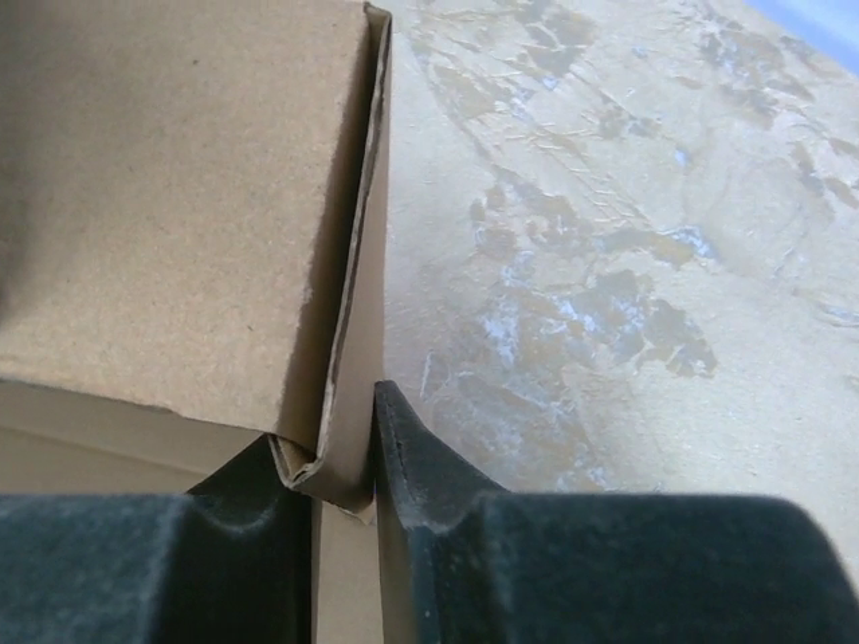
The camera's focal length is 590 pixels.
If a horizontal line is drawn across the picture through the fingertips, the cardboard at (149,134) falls above it.
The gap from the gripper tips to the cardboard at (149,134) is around 3.5 in.
